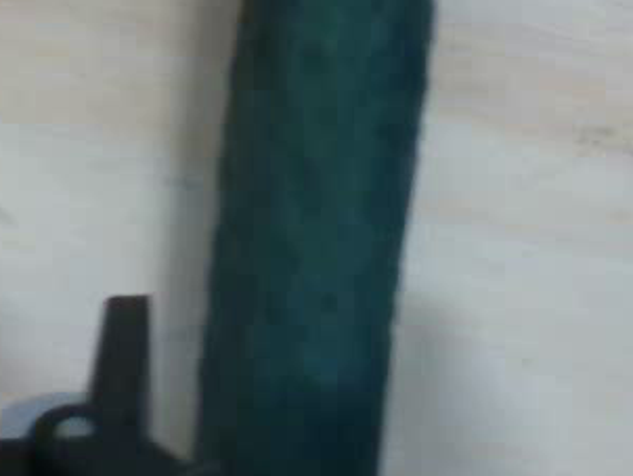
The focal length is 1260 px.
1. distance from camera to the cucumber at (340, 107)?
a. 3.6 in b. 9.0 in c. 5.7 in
b.
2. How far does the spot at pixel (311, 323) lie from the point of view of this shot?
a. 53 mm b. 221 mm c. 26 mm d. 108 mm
b.
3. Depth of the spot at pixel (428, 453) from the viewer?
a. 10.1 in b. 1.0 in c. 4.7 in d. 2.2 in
a.
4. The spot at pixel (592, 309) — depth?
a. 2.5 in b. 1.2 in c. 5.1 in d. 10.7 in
d.
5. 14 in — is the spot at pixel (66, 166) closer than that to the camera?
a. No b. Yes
b.
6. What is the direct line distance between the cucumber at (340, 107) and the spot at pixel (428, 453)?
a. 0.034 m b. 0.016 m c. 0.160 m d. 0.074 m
d.
